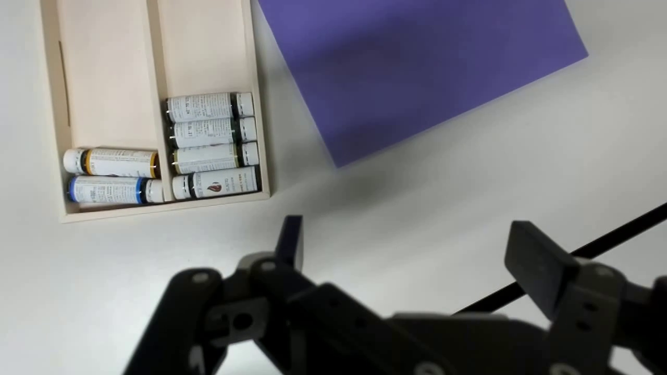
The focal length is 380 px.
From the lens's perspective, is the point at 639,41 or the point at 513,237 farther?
the point at 639,41

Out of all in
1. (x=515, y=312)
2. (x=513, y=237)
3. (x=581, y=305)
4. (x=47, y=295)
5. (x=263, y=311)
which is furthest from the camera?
(x=515, y=312)

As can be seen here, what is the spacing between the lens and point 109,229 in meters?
0.355

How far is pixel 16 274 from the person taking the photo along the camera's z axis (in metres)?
0.342

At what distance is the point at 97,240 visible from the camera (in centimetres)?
35.3

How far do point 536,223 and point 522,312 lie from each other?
9.9 centimetres

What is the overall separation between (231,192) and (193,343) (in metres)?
0.280

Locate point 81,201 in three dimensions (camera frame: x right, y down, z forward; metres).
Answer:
(-0.223, 0.010, 0.335)

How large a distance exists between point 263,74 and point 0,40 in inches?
9.29

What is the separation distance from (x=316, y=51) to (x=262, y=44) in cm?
5.5

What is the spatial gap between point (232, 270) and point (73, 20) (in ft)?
0.911

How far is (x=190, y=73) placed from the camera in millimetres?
372

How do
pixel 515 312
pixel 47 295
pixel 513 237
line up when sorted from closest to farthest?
pixel 513 237
pixel 47 295
pixel 515 312

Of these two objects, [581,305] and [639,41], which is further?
[639,41]

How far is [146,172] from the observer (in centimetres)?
34.3

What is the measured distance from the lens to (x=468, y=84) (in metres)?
0.418

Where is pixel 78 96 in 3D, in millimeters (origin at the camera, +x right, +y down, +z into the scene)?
(-239, -87, 356)

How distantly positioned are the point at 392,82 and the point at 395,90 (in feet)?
0.033

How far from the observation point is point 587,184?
17.18 inches

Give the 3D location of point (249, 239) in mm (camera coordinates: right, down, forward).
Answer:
(-84, 49, 374)

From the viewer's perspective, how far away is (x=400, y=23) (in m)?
0.409

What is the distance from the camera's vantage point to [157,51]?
35.5cm

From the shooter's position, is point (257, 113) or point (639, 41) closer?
point (257, 113)
